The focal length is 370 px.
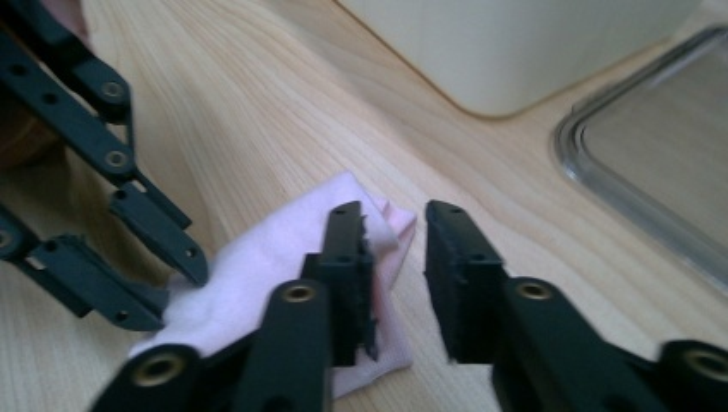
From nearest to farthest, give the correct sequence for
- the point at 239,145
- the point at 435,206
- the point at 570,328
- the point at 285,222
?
the point at 570,328 < the point at 435,206 < the point at 285,222 < the point at 239,145

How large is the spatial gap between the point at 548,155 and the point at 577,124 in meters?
0.026

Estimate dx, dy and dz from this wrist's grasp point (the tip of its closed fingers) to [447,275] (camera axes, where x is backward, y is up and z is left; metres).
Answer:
(0.031, -0.009, -0.010)

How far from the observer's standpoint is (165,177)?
17.4 centimetres

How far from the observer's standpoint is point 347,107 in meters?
0.204

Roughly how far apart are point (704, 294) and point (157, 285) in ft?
0.702

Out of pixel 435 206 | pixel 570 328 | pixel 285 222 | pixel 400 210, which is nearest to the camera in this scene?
pixel 570 328

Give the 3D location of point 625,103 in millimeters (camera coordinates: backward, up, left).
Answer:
(-206, 57, -146)

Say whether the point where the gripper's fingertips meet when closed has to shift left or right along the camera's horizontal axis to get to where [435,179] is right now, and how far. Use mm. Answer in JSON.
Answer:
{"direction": "right", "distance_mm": 25}

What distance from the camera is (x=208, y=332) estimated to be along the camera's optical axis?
95mm

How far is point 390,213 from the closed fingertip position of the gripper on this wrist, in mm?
46

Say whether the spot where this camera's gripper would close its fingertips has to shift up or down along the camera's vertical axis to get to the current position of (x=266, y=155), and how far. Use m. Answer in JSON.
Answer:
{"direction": "up", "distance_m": 0.031}

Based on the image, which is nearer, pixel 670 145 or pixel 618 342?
pixel 618 342

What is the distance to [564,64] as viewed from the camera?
18.4 centimetres

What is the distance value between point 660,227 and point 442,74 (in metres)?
0.124

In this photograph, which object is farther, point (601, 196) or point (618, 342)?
point (601, 196)

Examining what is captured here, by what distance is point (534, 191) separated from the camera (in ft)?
0.567

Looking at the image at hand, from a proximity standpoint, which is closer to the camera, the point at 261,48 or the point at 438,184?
the point at 438,184

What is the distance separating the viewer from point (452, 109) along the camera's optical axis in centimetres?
20.4

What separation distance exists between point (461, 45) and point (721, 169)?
142mm

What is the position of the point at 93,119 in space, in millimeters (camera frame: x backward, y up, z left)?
(-115, 27, 84)

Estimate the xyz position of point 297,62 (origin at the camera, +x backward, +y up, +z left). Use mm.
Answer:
(-225, 87, 40)

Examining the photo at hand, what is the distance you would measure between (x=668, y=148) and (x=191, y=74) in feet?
0.860

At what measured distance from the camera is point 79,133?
0.372ft

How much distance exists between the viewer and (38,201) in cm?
16.5

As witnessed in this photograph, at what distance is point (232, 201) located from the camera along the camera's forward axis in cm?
16.7

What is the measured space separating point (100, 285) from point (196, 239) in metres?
0.049
